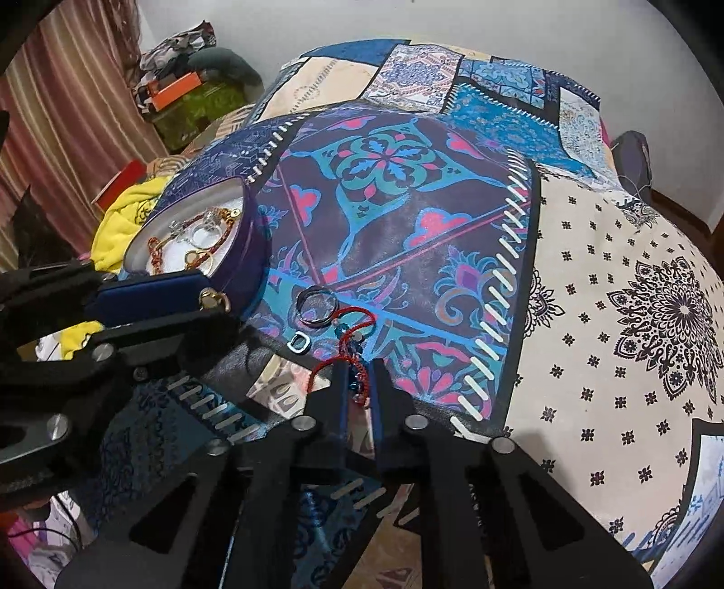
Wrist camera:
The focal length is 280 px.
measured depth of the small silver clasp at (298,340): 137mm.
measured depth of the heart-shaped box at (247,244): 140mm.
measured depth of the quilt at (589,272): 121mm.
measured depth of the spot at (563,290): 124mm.
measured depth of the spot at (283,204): 189mm.
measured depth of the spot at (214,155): 232mm.
